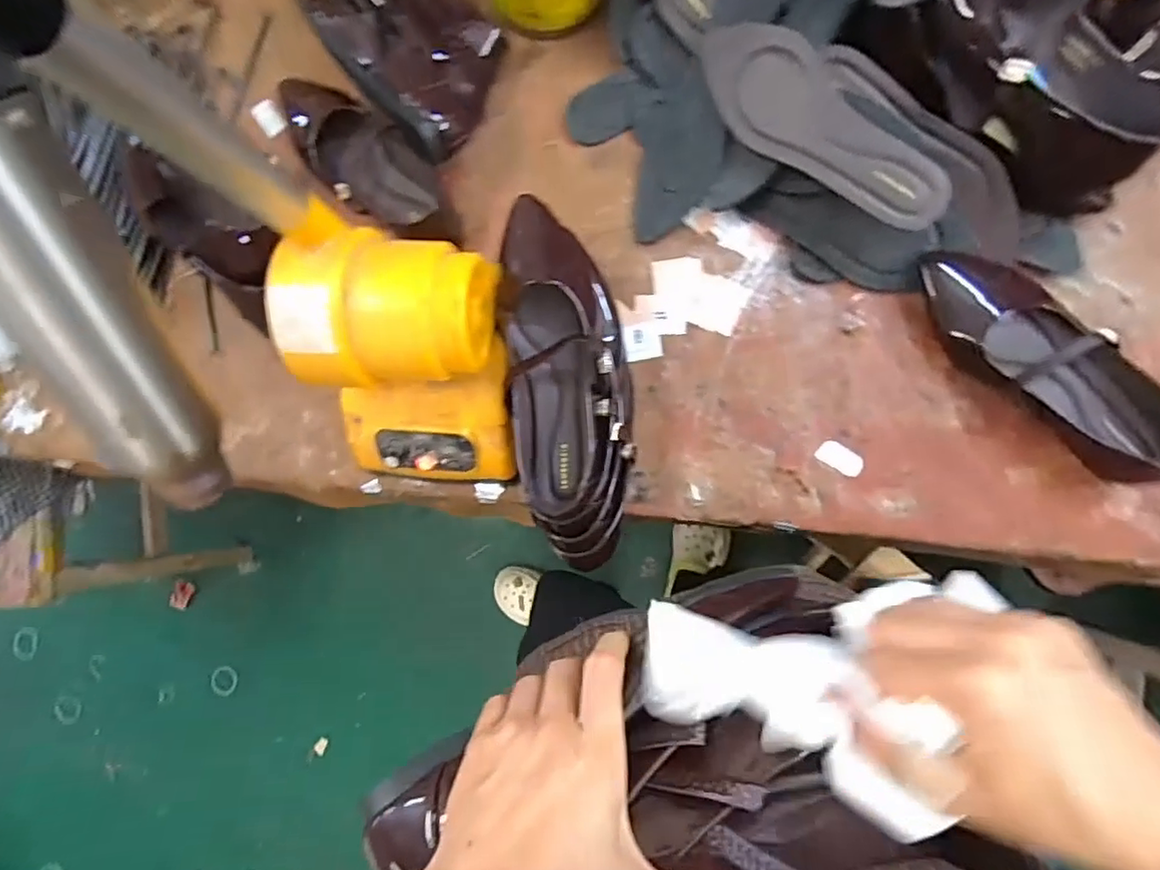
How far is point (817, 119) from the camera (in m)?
0.505
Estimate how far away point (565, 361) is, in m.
0.498
